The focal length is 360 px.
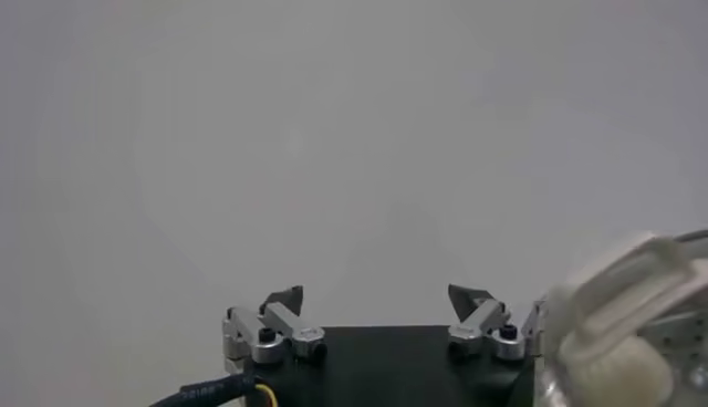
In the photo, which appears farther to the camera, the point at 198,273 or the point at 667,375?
the point at 198,273

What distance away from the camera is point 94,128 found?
1.970 feet

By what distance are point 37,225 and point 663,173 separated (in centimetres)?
103.3

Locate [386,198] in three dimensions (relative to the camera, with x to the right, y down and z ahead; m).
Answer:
(0.047, -0.014, 0.586)

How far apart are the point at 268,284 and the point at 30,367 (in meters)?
0.426

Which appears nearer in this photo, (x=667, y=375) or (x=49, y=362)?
(x=667, y=375)

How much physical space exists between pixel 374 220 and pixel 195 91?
36.4cm

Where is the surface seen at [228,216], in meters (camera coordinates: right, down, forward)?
(-0.212, 0.015, 0.595)

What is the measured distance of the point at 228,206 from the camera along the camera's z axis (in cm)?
59.5

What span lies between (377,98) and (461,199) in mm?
211

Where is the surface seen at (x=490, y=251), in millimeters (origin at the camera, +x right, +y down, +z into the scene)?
(212, 71, 579)

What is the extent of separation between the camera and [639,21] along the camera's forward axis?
1.890 ft

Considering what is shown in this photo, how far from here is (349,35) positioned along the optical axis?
588mm

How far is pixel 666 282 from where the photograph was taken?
1.046ft

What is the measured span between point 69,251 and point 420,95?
25.26 inches

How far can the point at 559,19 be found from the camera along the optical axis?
578 millimetres

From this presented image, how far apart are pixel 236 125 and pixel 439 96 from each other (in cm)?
33.5

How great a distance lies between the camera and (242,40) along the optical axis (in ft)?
1.949

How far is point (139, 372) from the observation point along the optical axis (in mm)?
596

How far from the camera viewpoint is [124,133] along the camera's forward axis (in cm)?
60.0
